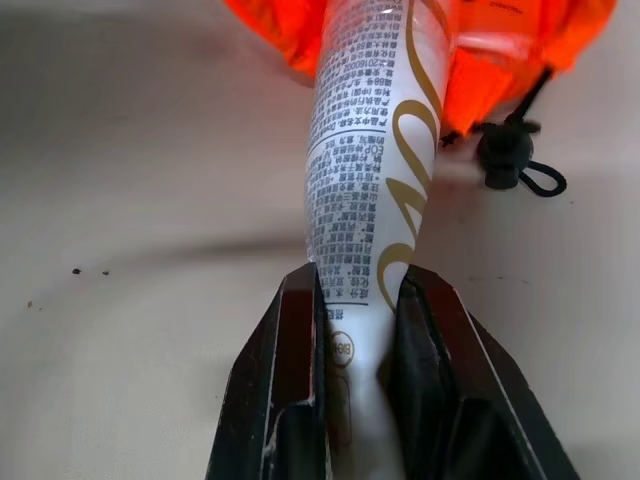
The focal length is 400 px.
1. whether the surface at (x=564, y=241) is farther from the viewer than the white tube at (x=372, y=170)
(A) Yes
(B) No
(A)
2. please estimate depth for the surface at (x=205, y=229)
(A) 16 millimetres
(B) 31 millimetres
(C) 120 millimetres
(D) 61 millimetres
(C)
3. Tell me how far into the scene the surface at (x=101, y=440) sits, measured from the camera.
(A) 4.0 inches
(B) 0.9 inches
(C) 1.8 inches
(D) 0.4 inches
(A)
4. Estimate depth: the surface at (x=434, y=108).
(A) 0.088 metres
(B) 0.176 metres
(A)
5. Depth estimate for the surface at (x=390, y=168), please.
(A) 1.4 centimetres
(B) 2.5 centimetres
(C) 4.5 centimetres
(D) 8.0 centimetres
(D)
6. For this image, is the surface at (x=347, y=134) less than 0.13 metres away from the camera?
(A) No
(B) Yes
(B)
